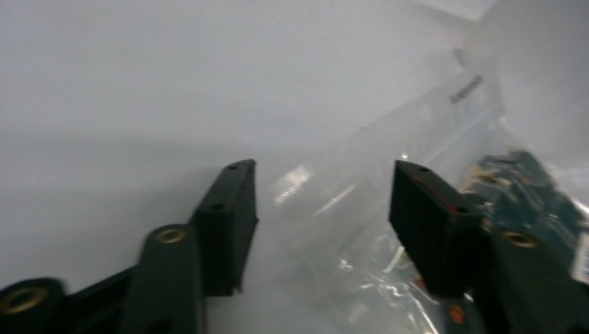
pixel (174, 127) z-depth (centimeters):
12
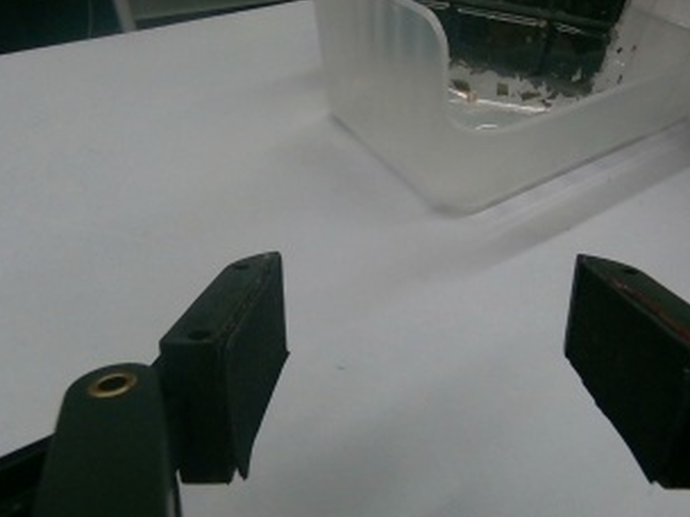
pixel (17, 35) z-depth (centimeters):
131
